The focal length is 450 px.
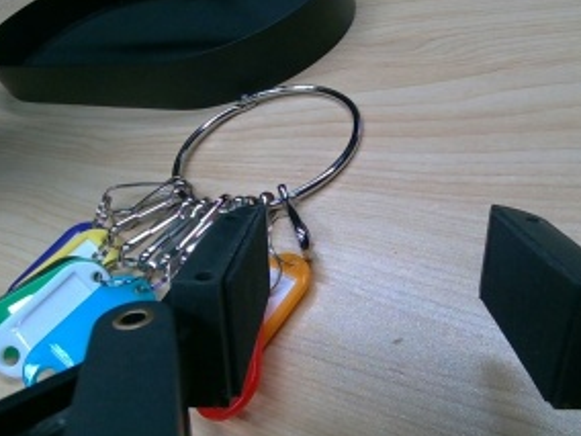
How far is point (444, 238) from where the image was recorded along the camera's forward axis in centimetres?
14.3

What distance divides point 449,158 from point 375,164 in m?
0.029

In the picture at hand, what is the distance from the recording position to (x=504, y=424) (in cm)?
10.3

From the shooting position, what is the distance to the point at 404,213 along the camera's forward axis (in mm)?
156

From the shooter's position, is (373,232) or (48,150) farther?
(48,150)

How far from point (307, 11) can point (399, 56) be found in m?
0.052

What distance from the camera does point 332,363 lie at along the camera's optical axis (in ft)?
0.423

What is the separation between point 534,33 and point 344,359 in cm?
17.7

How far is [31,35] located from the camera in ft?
1.314

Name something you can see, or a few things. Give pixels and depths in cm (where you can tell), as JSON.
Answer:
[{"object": "tags", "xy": [52, 310], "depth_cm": 16.2}, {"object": "ring", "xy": [266, 140]}]

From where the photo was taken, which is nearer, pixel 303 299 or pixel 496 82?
pixel 303 299

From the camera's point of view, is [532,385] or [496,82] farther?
[496,82]

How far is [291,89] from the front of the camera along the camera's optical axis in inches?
9.03

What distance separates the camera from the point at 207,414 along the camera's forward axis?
0.124 meters

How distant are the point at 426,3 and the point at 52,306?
0.238 m

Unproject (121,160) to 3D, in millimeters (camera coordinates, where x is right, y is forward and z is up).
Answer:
(-87, 243, 30)

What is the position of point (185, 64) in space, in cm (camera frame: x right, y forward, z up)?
(-5.2, 22.9, 7.6)

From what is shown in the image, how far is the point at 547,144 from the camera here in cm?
15.4
